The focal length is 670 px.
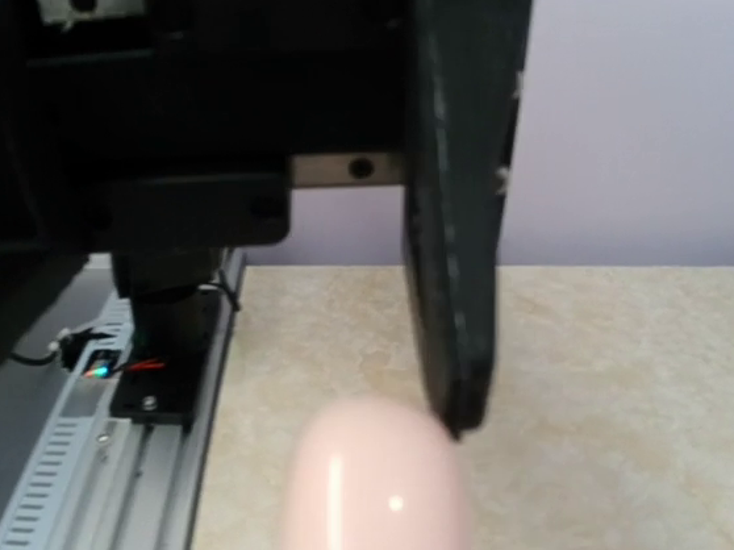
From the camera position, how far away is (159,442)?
48.4 cm

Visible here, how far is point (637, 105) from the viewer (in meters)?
0.738

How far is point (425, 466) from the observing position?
0.265 feet

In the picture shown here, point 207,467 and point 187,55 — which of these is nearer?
point 187,55

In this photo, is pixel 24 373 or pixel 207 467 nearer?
pixel 207 467

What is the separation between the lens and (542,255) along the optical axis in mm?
820

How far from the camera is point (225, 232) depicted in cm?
15.0

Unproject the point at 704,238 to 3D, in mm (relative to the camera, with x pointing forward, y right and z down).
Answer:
(829, 444, -48)

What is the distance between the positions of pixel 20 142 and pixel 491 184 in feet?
0.285

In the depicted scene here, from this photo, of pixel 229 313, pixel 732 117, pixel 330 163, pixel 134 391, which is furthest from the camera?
pixel 732 117

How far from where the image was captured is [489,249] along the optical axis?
3.18 inches

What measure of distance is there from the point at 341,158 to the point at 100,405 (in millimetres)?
443

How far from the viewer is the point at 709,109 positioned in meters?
0.747

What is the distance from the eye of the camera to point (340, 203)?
77.4cm

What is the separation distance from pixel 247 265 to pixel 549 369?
0.381 m

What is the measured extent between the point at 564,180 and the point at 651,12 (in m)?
0.217

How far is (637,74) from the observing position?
0.720 meters

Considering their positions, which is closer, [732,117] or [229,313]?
[229,313]

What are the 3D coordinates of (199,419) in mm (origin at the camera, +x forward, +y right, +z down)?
(512, -132, 113)

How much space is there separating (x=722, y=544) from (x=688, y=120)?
524 mm

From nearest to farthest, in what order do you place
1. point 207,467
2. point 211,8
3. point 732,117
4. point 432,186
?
point 432,186 → point 211,8 → point 207,467 → point 732,117

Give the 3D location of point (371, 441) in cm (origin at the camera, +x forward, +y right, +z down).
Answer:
(8.3, 0.1, 2.1)

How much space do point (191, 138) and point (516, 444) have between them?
0.421 m
